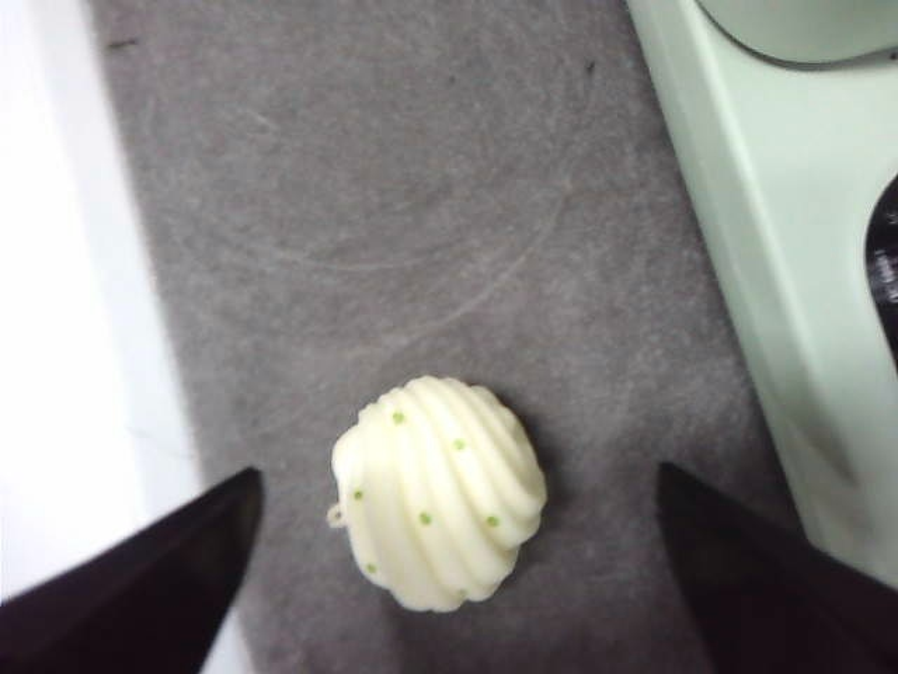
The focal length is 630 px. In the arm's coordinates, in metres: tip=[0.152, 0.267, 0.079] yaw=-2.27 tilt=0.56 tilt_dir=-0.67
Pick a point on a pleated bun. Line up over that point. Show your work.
Pleated bun: at (441, 494)
Going straight down, the gripper lands at: (464, 480)
Error right in the image ~ -0.005 m
Error up in the image ~ -0.003 m
Image right, in the arm's axes = (cos(yaw), sin(yaw)) = (cos(-2.27), sin(-2.27)) = (-0.644, -0.765)
Image up, in the arm's axes = (-sin(yaw), cos(yaw)) = (0.765, -0.644)
Move = error right * image right + error up * image up = -0.005 * (-0.644, -0.765) + (-0.003) * (0.765, -0.644) = (0.001, 0.006) m
Goal = tip + move = (0.152, 0.267) + (0.001, 0.006) = (0.153, 0.273) m
Length of the move = sqrt(0.001**2 + 0.006**2) = 0.006 m
Lined up to begin with (within 0.02 m)? 0.006 < 0.02, so yes
